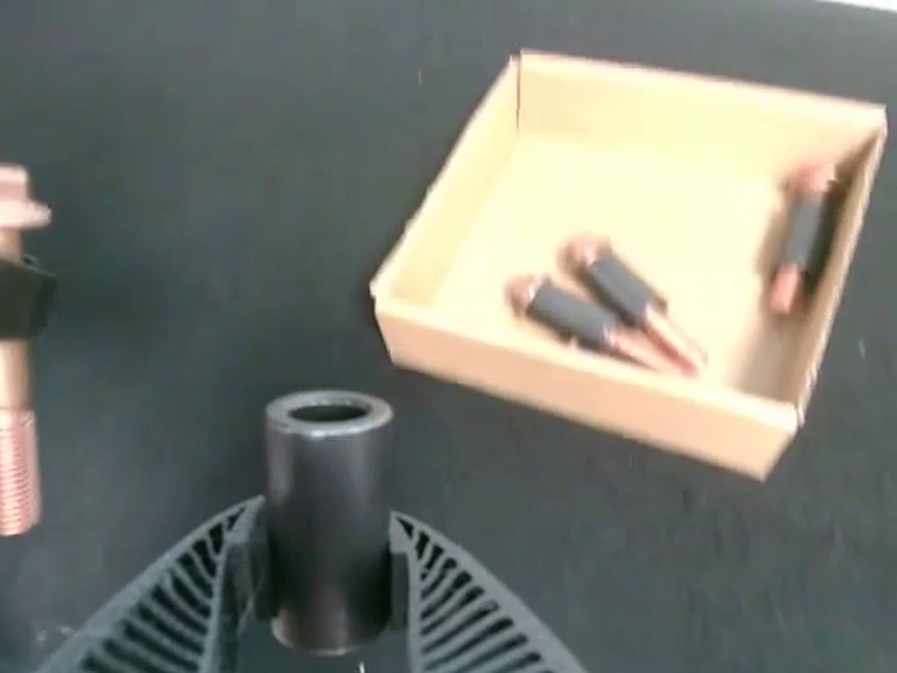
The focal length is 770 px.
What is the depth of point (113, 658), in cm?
9.1
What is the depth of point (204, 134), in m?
0.44
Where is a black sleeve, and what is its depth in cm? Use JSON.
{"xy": [326, 488], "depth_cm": 11.3}
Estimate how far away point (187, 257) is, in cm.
39.1
